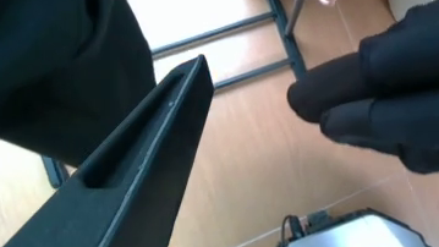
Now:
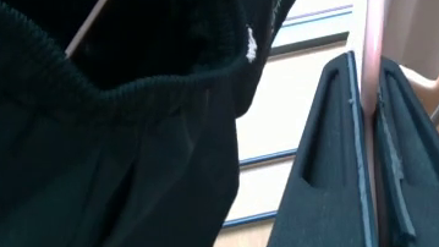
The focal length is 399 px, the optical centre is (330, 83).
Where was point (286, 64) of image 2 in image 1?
out of view
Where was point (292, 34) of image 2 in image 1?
out of view
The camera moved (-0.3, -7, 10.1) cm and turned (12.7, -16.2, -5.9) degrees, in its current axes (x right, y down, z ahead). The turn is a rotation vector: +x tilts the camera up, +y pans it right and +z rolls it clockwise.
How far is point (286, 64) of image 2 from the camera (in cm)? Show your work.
In image 1: out of view, so can't triangulate
Depth by eye ≈ 127.7 cm
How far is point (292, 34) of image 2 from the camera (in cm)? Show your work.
In image 1: out of view, so can't triangulate
Depth by eye ≈ 126.4 cm
